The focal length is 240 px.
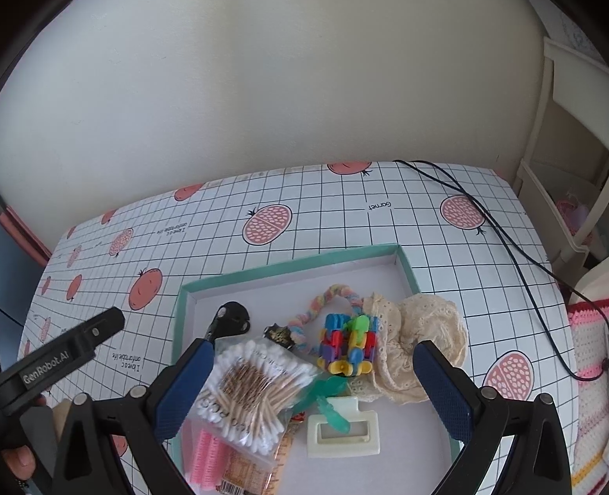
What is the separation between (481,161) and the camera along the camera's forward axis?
34.9 cm

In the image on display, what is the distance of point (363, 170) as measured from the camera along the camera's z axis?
341 mm

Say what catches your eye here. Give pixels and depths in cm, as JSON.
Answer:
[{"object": "crowded tray", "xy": [291, 265], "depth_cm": 23.0}, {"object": "cotton-swab bag", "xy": [254, 389], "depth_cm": 12.8}, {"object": "green clip", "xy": [337, 420], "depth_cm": 12.5}]

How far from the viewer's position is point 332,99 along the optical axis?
33.1 centimetres

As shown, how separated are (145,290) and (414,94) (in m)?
0.50

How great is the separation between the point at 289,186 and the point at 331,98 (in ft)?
0.53

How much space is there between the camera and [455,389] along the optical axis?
5.9 centimetres

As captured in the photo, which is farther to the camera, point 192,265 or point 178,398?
point 192,265

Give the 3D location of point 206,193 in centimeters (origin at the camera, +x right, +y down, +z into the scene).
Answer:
(-17.1, -9.6, 38.8)

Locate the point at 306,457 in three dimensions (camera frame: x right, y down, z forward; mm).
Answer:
(0, 166, 138)

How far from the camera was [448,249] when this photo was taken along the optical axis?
235mm

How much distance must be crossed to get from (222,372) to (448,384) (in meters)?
0.12

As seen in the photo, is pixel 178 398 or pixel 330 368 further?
pixel 330 368

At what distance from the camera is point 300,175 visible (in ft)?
1.18

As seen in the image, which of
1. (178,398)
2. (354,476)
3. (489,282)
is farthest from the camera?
(489,282)

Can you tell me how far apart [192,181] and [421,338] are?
1.695 ft

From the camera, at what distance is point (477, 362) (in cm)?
15.6

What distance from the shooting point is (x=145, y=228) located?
0.38 meters
